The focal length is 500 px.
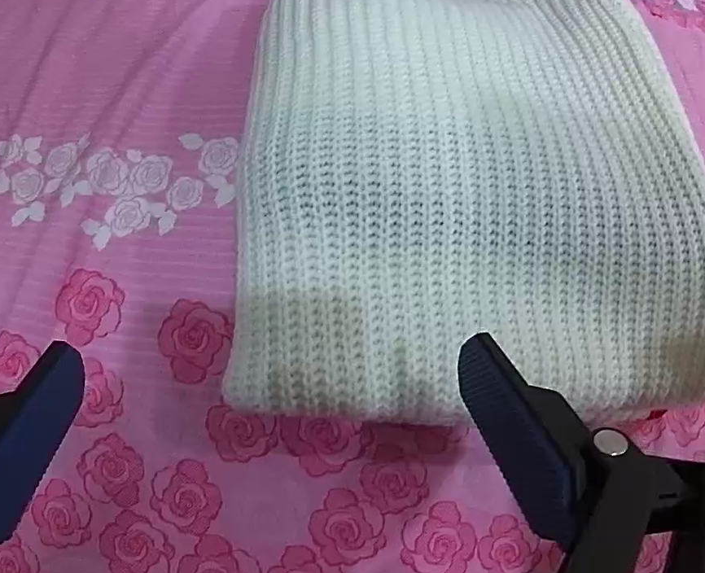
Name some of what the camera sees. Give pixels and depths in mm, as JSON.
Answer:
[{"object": "white knit garment", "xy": [473, 191], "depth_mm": 192}, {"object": "pink rose-patterned bedspread", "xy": [8, 257], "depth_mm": 219}]

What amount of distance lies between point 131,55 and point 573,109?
26.9cm

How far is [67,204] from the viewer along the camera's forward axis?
0.233m

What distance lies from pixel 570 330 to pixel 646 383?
4.5 centimetres

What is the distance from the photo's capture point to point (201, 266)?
231mm

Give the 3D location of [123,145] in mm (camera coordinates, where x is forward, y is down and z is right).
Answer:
(252, -77, -128)

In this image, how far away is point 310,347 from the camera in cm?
17.8

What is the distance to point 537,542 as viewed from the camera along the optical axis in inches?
7.77

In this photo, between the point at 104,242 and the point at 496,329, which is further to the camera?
the point at 104,242

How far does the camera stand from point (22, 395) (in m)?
0.080

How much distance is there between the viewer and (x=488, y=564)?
0.191 meters

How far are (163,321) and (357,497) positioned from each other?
0.385 ft

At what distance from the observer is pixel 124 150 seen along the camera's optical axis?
25.0 cm

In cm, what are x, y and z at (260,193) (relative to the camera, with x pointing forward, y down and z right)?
(19.1, -3.6, -3.6)

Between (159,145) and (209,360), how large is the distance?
12.5 cm

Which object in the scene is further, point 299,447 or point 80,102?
point 80,102

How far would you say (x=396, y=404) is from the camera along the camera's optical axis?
18.1cm
